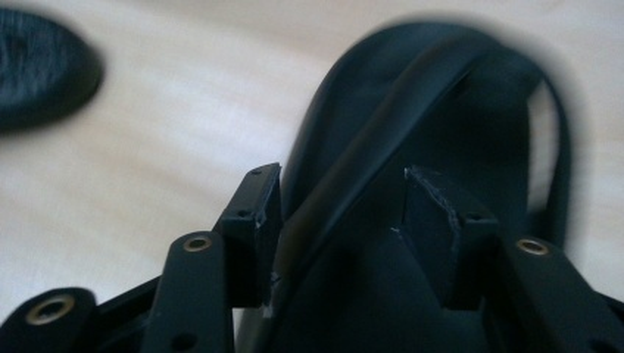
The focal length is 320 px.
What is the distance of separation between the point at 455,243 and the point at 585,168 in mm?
158

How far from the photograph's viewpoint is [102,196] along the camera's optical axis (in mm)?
165

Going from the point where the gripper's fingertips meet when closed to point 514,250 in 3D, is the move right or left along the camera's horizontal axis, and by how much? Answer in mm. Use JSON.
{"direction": "right", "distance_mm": 33}

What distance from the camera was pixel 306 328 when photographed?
0.384 ft

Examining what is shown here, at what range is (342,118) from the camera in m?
0.183

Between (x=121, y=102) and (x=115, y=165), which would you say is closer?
(x=115, y=165)

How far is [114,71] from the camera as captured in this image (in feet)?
0.685

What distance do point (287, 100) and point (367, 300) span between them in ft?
0.408

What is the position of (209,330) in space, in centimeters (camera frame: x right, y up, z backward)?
(-1.5, -2.3, -4.8)

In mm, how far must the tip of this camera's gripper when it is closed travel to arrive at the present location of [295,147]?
70

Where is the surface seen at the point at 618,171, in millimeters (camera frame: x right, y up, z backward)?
(168, 3, -174)

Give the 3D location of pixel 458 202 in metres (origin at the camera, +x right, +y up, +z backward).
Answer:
(0.036, -0.006, -0.077)

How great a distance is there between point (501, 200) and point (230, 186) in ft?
0.456

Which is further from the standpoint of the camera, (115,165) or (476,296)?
(115,165)

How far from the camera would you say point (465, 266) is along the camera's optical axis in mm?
71

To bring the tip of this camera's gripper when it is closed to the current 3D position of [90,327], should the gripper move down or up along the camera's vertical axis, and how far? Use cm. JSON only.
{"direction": "down", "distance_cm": 1.7}

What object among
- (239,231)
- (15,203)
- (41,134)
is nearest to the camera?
(239,231)

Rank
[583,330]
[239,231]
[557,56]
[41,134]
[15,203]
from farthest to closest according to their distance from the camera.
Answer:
[557,56] → [41,134] → [15,203] → [239,231] → [583,330]

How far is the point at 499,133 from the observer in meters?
0.178

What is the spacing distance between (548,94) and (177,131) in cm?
22.1

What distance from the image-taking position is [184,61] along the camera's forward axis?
213mm

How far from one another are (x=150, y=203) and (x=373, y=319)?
0.120 meters

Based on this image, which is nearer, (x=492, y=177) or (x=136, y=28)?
(x=492, y=177)

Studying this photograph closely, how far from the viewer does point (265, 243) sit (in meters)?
0.078

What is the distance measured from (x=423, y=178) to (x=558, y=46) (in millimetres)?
210

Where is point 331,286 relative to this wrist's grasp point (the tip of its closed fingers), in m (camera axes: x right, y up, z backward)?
(-0.001, -0.035, -0.014)

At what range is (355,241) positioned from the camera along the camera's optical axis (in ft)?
0.453
